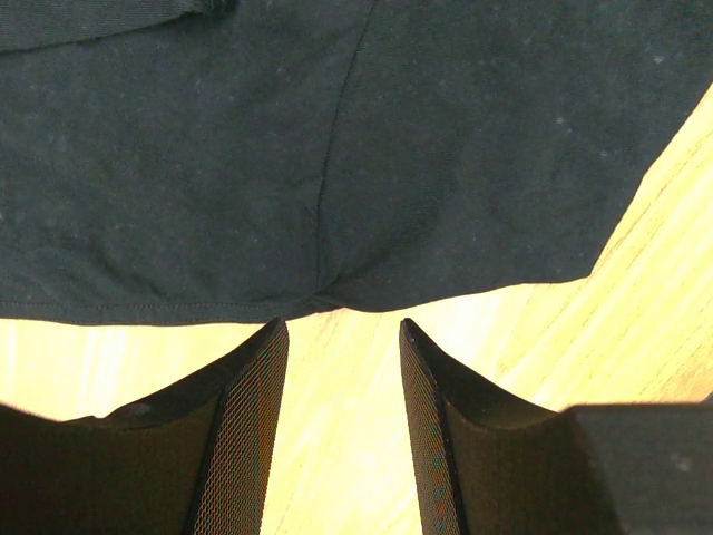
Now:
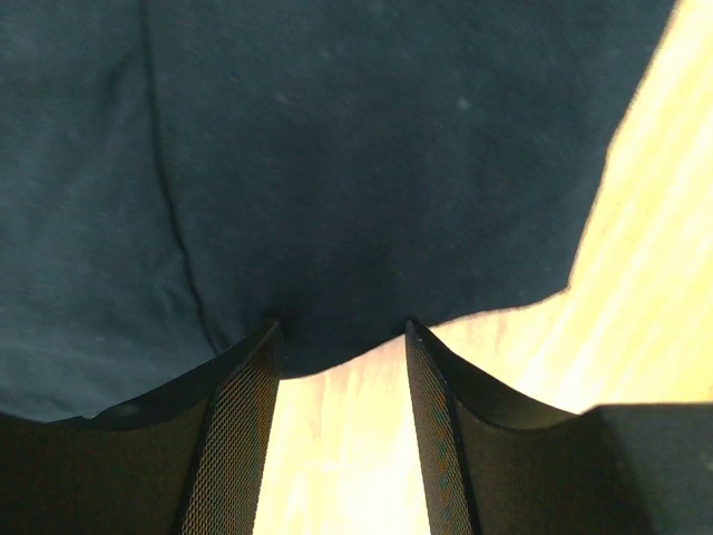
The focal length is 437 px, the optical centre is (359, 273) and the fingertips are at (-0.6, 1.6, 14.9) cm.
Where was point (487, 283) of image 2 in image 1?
[535, 258]
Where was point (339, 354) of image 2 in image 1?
[407, 300]
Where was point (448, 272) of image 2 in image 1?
[510, 243]
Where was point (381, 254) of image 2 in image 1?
[467, 218]
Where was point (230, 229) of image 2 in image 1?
[364, 170]
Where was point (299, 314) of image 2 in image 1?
[390, 254]
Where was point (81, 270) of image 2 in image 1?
[235, 175]
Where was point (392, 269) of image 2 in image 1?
[470, 233]
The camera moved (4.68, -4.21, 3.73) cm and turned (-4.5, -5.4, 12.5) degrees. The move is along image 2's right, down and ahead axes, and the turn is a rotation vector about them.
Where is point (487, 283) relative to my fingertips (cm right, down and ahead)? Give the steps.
Match in image 1: (535, 258)
Lens distortion: small
Without the rotation = (535, 258) rotated by (4.5, 5.4, -12.5) degrees = (575, 178)
Shift in y = 178 - 283 = -105 px
Pixels from centre = 178 - 273 = -95 px
Depth = (focal length · move down - pixels from centre · move ahead) / shift = (437 · (-4.21) - (-95) · 3.73) / (-105) = (-1839.77 - (-354.35)) / (-105) = -1485.42 / (-105) = 14.1 cm
Right of the camera = (x - centre x) · depth / focal length = (487 - 359) · 14.1 / 437 = 4.1 cm
Down from the camera = (y - centre y) · depth / focal length = (283 - 273) · 14.1 / 437 = 0.3 cm
From the fingertips = (right, down, depth) - fingertips = (4.1, 0.3, 14.1) - (-0.6, 1.6, 14.9) = (4.7, -1.3, -0.8) cm
Between the fingers? maybe
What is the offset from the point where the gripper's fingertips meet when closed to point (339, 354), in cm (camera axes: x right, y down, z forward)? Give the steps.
Match in image 1: (407, 300)
Lens distortion: small
Without the rotation = (407, 300) rotated by (4.5, 5.4, -12.5) degrees = (450, 250)
Shift in x = 450 - 339 = 111 px
Pixels from centre = 450 - 359 = 91 px
Depth = (focal length · move right - pixels from centre · move ahead) / shift = (437 · 4.68 - 91 · 3.73) / 111 = (2045.16 - 339.43) / 111 = 1705.73 / 111 = 15.4 cm
Right of the camera = (x - centre x) · depth / focal length = (339 - 359) · 15.4 / 437 = -0.7 cm
Down from the camera = (y - centre y) · depth / focal length = (354 - 273) · 15.4 / 437 = 2.9 cm
From the fingertips = (right, down, depth) - fingertips = (-0.7, 2.9, 15.4) - (-0.6, 1.6, 14.9) = (-0.1, 1.3, 0.5) cm
Between the fingers? maybe
